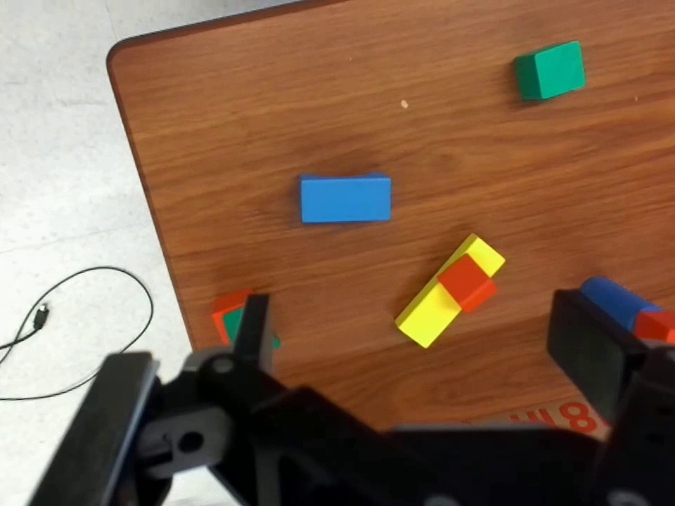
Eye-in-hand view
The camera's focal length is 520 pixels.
Prompt: What's the depth to the table at pixel (213, 140), in cm?
Response: 36.7

Prompt: Give me the depth of the blue block at pixel (345, 199). (Unit: cm)
Response: 36.4

Prompt: So how far away from us is the point at (297, 225) in this picture, in cm?
Response: 39.0

Prompt: Which of the yellow plank at pixel (427, 320) and the point at (79, 242) is at the front, depth-wise?
Response: yellow plank at pixel (427, 320)

Prompt: Which is closer: the point at (216, 429), the green cube at pixel (551, 72)?
Response: point at (216, 429)

